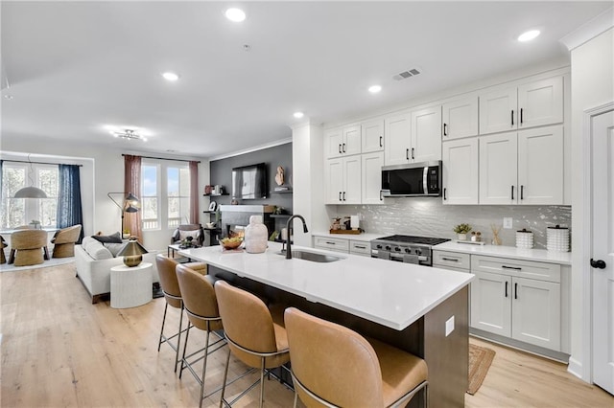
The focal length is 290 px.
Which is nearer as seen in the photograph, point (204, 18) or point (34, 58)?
point (204, 18)

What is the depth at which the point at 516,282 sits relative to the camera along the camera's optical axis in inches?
103

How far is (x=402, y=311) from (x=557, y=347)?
2211 mm

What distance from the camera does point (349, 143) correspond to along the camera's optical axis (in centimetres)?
437

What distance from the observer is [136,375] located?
92.8 inches

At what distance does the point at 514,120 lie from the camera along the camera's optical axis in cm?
288

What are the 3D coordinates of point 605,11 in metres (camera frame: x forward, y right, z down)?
(1.98, 2.05, -1.32)

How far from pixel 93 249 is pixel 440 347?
4.74 metres

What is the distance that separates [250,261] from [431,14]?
2.21 meters

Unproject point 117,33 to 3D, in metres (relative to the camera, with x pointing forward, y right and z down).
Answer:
(2.20, -1.44, -1.30)

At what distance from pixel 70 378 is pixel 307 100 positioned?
141 inches

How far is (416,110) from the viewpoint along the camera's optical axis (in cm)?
361

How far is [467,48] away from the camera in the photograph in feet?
8.03

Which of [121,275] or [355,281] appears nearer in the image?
[355,281]

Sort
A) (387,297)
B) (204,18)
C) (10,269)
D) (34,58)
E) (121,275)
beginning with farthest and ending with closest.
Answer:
(10,269)
(121,275)
(34,58)
(204,18)
(387,297)

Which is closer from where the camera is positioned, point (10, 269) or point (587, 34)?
point (587, 34)

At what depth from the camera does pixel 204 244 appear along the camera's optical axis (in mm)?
8273

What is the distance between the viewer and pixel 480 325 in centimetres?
288

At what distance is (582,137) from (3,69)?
16.5ft

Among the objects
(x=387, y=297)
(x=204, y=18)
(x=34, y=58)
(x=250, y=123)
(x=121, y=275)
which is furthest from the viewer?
(x=250, y=123)

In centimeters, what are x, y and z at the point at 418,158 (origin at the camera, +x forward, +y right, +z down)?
(360, 139, -57)

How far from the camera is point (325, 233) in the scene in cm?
457

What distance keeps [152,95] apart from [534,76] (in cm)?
410
